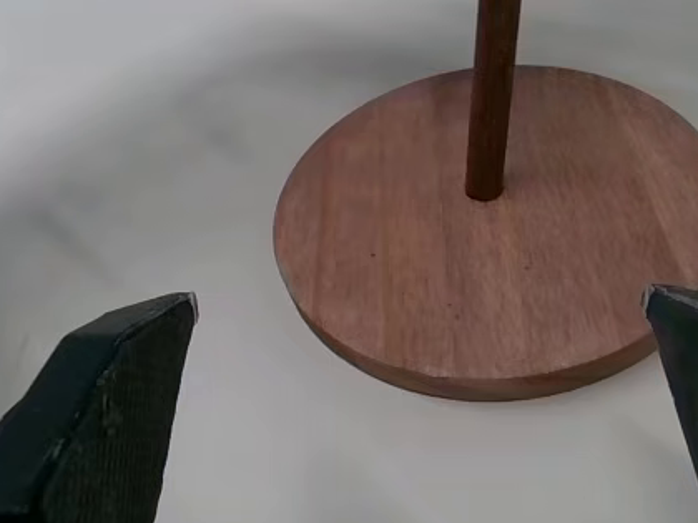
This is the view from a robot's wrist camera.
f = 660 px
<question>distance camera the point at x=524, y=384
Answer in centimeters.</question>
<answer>Around 17 cm.</answer>
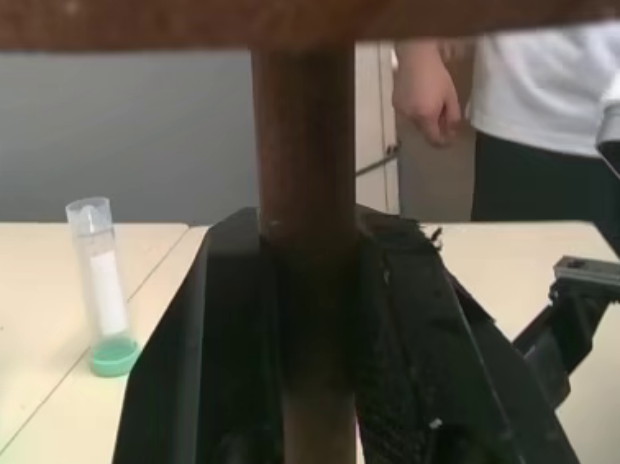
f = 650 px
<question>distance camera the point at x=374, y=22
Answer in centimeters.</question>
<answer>Around 5 cm.</answer>
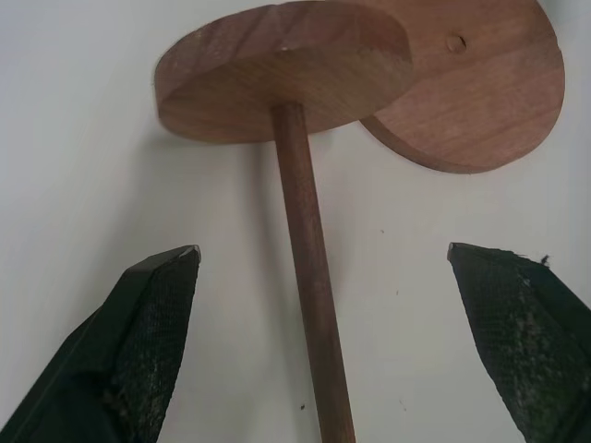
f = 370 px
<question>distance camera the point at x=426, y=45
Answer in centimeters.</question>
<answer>Around 19 cm.</answer>
